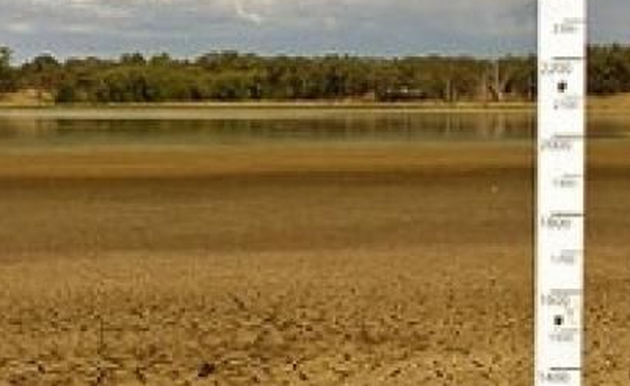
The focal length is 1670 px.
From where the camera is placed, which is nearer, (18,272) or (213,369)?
(213,369)

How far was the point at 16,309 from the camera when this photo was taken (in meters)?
15.6

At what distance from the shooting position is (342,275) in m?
18.4

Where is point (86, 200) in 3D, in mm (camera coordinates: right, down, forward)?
(-4133, 121, 30052)

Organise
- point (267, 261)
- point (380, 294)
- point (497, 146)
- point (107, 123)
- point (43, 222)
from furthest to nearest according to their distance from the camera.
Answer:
point (107, 123), point (497, 146), point (43, 222), point (267, 261), point (380, 294)

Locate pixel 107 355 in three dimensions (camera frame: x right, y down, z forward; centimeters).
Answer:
(-164, 128, 1305)

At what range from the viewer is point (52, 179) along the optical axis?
115 feet

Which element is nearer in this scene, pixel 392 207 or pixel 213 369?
pixel 213 369

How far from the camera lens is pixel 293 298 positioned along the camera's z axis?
16.4 meters

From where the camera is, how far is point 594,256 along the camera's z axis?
2093cm

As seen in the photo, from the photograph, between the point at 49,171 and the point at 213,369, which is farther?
the point at 49,171

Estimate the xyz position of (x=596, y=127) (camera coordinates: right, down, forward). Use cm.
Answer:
(1181, -271, 7171)

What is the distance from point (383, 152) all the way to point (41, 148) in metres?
10.1

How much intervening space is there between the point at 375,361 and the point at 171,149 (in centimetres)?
3578

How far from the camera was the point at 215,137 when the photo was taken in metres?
58.9

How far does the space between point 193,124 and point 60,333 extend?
203ft

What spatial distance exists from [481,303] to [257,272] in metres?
3.38

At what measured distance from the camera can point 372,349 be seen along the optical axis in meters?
13.4

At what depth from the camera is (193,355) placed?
13033 millimetres

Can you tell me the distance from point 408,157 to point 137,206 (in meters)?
16.1

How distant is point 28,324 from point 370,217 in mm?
12919

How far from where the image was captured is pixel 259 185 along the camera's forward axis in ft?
111

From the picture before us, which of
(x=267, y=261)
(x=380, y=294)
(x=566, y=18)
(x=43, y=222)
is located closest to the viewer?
(x=566, y=18)
